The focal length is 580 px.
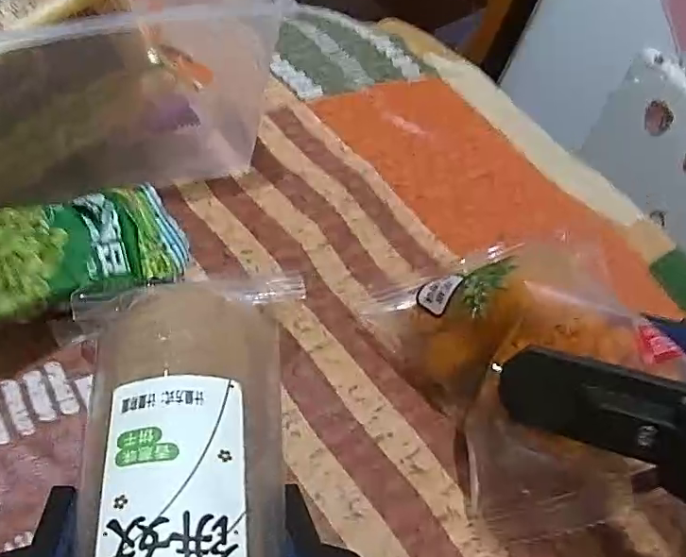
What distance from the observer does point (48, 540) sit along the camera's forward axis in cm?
8.0

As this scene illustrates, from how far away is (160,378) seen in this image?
0.344 ft

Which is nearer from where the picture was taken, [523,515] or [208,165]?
[523,515]

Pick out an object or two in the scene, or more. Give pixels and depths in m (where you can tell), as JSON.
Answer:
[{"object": "clear plastic bin", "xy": [216, 57]}, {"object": "long cracker sleeve", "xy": [179, 463], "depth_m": 0.093}, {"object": "green pea packet", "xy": [65, 255], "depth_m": 0.143}]

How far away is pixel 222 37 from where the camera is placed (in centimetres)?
17.4

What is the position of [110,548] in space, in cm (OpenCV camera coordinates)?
(-3.6, 4.3, 8.0)

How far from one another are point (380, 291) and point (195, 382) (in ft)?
0.33

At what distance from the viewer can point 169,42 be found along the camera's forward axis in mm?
164

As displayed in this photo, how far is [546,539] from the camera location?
0.14m

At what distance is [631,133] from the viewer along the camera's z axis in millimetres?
789

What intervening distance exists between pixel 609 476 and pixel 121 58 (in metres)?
0.17

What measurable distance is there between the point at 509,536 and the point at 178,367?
0.317 ft

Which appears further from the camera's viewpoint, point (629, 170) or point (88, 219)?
point (629, 170)

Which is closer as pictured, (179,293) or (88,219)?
(179,293)

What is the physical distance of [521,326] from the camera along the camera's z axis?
0.459 feet

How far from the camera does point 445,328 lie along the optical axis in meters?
0.15

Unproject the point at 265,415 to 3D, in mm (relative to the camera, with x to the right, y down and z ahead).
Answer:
(-15, 27, 111)

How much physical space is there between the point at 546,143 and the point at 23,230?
31.7cm
